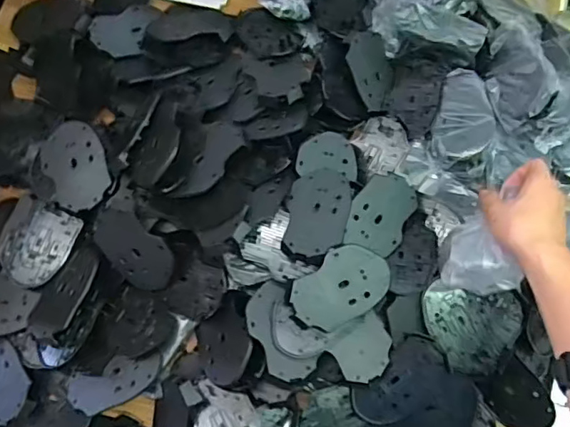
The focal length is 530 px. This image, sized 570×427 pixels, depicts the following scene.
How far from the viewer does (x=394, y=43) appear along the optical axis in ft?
2.32

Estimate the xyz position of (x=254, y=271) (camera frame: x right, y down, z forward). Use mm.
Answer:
(-35, 67, 609)

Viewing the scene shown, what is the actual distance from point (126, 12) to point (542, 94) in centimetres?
56.6

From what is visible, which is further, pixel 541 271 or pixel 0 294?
pixel 0 294

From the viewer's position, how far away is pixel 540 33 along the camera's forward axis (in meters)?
0.68

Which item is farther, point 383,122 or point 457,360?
point 383,122

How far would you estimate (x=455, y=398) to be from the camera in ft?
1.88

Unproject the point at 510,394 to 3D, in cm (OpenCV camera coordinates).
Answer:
(25.9, 20.8, 59.5)

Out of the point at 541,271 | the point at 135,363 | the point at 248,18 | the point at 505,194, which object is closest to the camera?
the point at 541,271

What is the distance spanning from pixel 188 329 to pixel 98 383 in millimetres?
118

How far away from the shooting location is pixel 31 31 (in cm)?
76.5

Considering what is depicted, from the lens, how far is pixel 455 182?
62.7 centimetres

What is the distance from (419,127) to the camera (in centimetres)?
66.5

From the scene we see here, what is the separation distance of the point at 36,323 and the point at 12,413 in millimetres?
103

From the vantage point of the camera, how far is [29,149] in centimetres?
70.4

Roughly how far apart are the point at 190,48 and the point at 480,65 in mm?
384

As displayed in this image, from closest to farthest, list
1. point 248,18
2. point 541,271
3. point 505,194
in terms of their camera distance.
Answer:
point 541,271, point 505,194, point 248,18

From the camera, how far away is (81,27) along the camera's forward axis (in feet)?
2.43

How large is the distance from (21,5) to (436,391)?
2.533 ft

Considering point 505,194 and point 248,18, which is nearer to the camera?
point 505,194

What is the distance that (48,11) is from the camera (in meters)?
0.75

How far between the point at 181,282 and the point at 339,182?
22.5 cm

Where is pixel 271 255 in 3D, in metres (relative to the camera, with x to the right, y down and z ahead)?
(-0.015, 0.048, 0.605)
